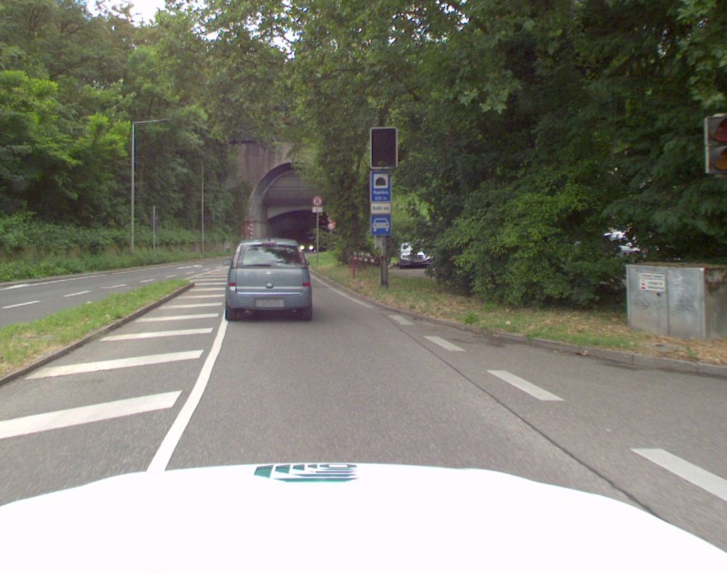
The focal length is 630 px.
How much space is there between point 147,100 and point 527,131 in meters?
38.6

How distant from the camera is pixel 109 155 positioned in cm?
3047

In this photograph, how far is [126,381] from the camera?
262 inches

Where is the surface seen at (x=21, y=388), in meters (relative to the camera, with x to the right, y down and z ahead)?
(-3.54, 1.03, 6.30)

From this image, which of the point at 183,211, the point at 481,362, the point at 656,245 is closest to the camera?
the point at 481,362

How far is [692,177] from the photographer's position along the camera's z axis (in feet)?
34.3

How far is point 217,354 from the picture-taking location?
836 centimetres

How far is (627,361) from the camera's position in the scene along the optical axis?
29.9ft

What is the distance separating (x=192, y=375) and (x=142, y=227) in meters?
36.1

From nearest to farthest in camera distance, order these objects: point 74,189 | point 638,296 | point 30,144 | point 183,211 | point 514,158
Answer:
point 638,296 → point 514,158 → point 30,144 → point 74,189 → point 183,211

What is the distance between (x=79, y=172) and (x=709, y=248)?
29994 mm

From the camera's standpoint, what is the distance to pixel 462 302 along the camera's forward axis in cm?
1431

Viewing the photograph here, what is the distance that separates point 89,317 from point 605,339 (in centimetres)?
846

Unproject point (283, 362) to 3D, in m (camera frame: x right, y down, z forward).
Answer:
(-1.03, 0.91, 7.85)

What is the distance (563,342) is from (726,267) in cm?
239

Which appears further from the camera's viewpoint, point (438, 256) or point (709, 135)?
point (438, 256)

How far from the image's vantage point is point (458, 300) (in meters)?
14.6

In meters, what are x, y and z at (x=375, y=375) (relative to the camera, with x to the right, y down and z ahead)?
(0.09, 0.97, 7.37)

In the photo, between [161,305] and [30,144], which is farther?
[30,144]

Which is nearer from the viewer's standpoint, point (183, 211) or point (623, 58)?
point (623, 58)

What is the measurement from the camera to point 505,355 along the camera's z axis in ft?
29.8

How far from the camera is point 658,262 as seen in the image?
10.1 m

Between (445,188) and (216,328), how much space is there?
832 centimetres
